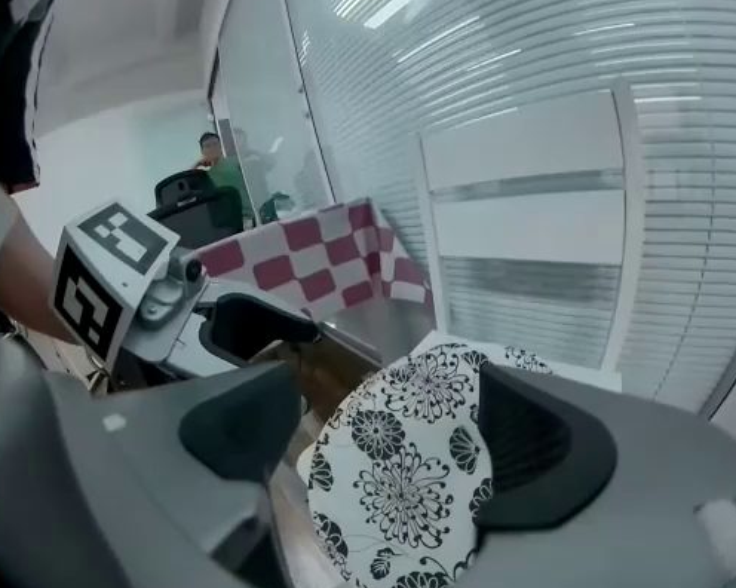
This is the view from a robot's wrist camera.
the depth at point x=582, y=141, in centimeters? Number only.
16.7
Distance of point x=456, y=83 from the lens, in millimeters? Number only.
292
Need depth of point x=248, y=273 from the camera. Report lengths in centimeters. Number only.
42.0
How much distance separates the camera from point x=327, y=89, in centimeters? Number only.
50.6
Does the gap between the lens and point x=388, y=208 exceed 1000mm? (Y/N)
N
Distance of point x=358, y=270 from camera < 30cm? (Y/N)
N
